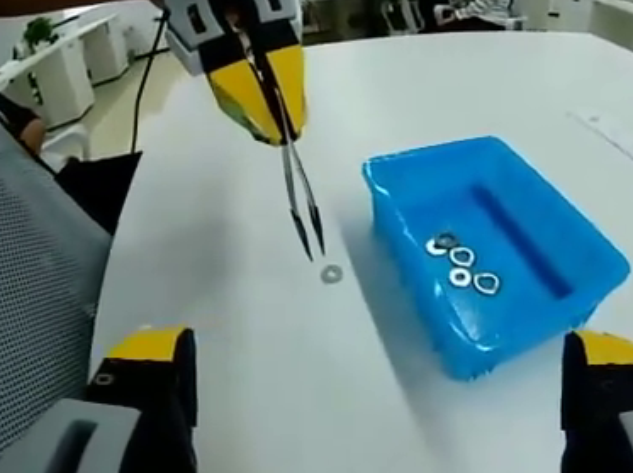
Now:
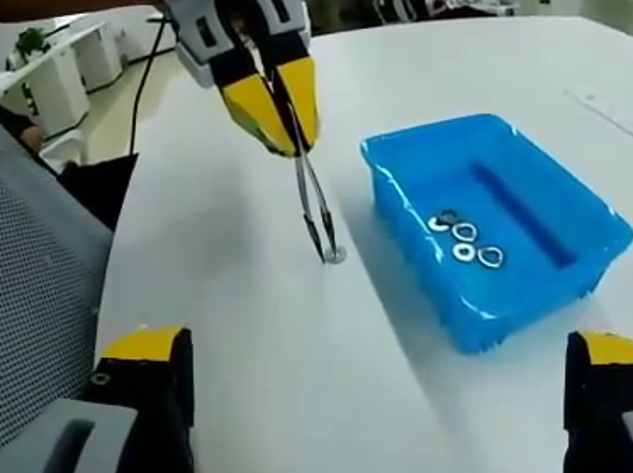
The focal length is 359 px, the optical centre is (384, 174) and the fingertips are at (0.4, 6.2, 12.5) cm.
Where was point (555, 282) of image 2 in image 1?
[550, 312]
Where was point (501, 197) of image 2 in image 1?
[500, 222]
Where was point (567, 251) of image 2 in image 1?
[563, 281]
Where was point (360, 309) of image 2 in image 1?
[354, 330]
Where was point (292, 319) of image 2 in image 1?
[286, 336]
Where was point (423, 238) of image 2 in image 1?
[420, 261]
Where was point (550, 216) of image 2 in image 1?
[548, 243]
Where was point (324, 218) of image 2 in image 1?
[312, 214]
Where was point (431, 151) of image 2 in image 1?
[433, 173]
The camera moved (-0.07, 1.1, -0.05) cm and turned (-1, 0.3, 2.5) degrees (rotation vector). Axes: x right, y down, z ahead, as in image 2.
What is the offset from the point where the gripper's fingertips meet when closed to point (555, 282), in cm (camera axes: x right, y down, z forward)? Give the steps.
In image 1: (550, 312)
Lens distortion: too large to triangulate
Depth ≈ 15.7 cm
Right of the camera ≈ 8.4 cm
Down from the camera ≈ 5.3 cm
From the fingertips = (right, down, depth) − fingertips = (8.4, 5.3, 15.7) − (0.4, 6.2, 12.5) = (8.0, -0.9, 3.2) cm
Is that point where the fingertips would close? no
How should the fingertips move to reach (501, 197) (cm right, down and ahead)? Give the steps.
In image 1: (500, 222)
Lens distortion: small
With the camera's turn undone = (500, 222) rotated by (1, -0.3, -2.5) degrees = (500, 211)
Parallax in y = 211 − 197 = 14 px
Pixels from centre = 211 − 174 = 37 px
Depth = (focal length × move down − pixels from centre × move ahead) / parallax = (359 × 1.1 − 37 × (-0.05)) / 14 = (394.9 − (-1.85)) / 14 = 396.75 / 14 = 28.3 cm
Right of the camera ≈ 9.6 cm
Down from the camera ≈ 1.9 cm
From the fingertips = (right, down, depth) − fingertips = (9.6, 1.9, 28.3) − (0.4, 6.2, 12.5) = (9.2, -4.3, 15.8) cm
Is that point where the fingertips would close? no
